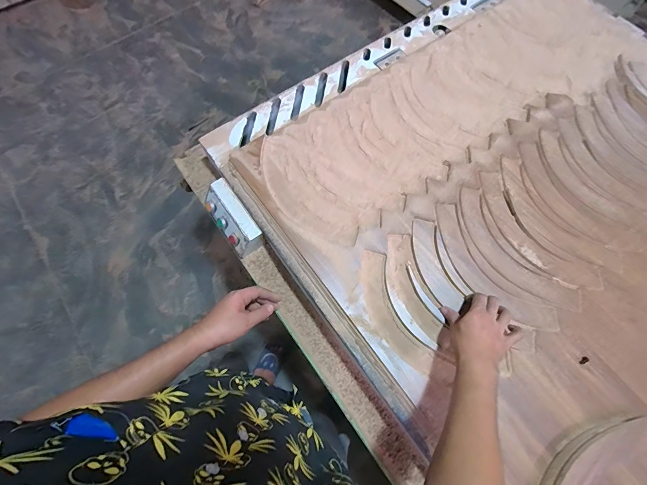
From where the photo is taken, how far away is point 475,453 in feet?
1.330

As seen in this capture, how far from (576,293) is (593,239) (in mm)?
140

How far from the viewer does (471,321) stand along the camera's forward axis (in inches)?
22.55

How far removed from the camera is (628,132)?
32.38 inches

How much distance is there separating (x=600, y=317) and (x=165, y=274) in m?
1.676

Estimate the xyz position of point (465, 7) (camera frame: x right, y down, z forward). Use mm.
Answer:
(450, -748, 1015)

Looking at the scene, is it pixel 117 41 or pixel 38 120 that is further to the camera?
pixel 117 41

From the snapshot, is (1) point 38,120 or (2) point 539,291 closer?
(2) point 539,291

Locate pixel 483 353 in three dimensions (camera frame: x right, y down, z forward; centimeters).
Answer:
(26.5, 18.4, 52.9)

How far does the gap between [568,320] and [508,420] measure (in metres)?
0.243

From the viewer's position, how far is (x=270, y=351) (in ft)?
4.776

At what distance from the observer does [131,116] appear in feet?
6.573

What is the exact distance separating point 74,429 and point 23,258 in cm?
189.9

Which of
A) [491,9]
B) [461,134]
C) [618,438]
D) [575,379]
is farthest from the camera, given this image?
[491,9]

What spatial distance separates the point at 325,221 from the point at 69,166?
188.9 cm

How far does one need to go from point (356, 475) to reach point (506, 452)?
3.148 ft

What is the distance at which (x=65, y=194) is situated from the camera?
1.771 m

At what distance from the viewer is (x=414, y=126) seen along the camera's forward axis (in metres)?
0.835

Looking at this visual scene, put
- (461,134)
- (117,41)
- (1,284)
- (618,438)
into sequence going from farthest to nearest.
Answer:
1. (117,41)
2. (1,284)
3. (461,134)
4. (618,438)

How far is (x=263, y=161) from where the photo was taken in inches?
31.47

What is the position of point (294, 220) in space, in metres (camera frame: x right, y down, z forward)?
(-0.068, -0.050, 0.742)

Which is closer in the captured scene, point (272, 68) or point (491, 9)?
point (491, 9)

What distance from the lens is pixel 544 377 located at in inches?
24.58
